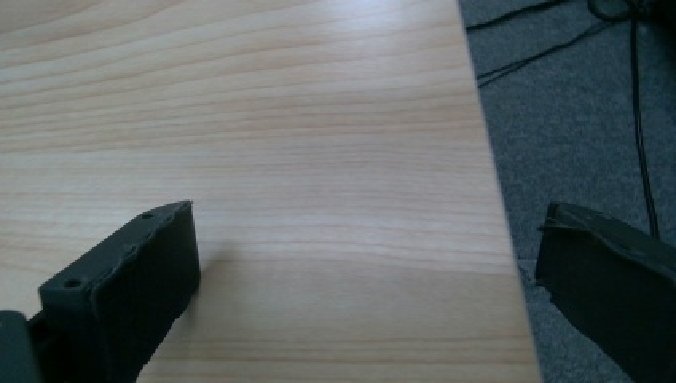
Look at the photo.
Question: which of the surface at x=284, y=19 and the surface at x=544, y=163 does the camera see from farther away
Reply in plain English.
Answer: The surface at x=544, y=163 is the farther one.

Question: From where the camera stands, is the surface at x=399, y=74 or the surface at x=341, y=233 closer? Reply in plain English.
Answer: Should be the surface at x=341, y=233.

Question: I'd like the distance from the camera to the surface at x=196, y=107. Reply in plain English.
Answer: 122mm or so.

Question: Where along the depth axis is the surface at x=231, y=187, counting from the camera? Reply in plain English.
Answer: It's about 107mm away.

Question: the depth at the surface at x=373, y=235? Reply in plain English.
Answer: Close to 97mm.

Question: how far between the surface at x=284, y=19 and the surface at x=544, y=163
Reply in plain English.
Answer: Around 970mm, point to point.

